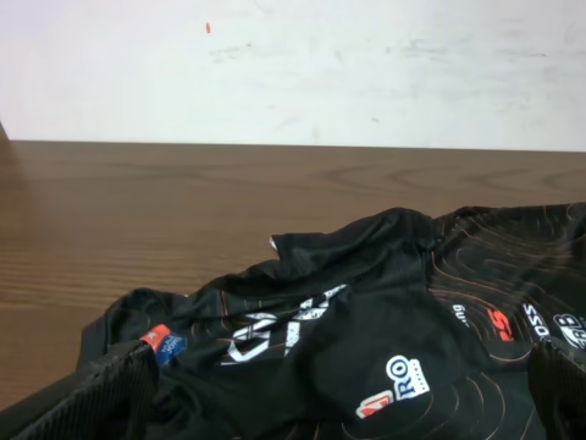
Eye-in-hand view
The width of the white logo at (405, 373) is 2.2 centimeters.
